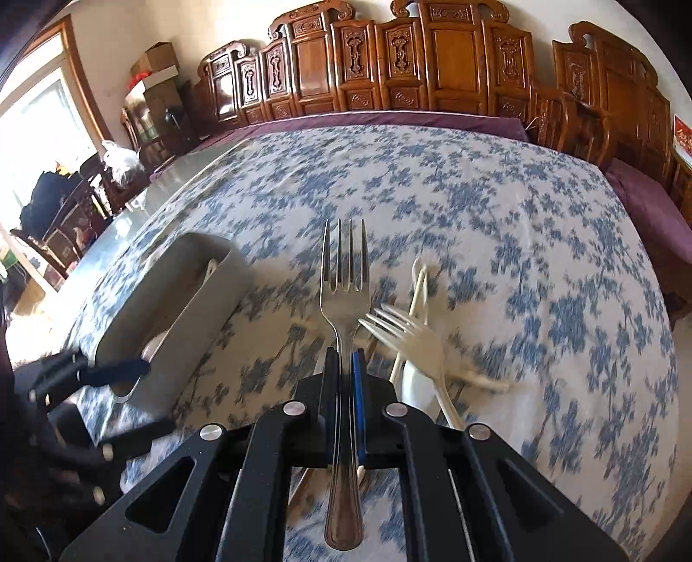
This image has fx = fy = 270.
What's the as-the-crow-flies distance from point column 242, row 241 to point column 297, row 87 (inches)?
51 in
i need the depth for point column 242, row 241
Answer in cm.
35 cm
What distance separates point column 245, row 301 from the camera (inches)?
11 in
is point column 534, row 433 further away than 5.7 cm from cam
Yes
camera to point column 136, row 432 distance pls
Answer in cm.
10 cm
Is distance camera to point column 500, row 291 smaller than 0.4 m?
Yes
